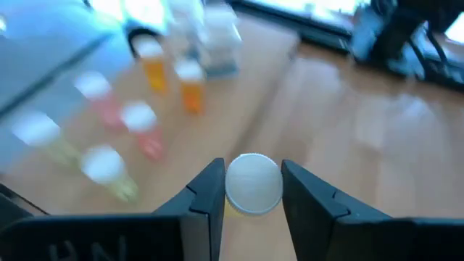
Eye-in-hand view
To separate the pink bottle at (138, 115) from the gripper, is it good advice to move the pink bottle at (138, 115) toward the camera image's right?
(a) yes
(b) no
b

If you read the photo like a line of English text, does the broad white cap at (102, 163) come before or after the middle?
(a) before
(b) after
a

